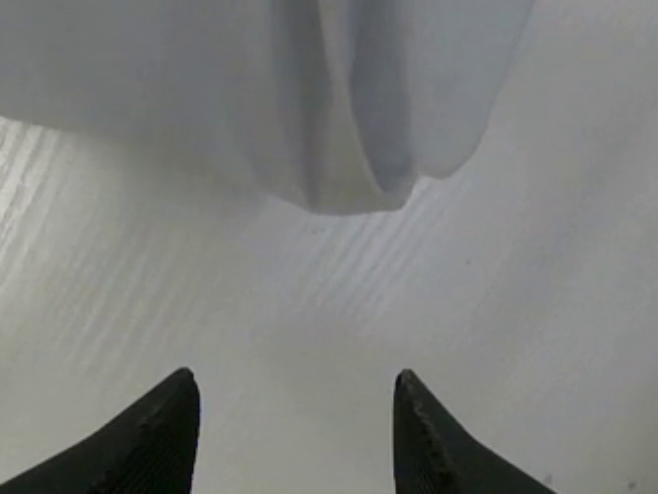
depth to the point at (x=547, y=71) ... 9.2 inches
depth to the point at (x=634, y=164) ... 9.9 inches
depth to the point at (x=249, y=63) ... 8.2 inches
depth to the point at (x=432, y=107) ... 8.9 inches
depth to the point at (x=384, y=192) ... 9.2 inches
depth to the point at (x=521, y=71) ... 9.1 inches
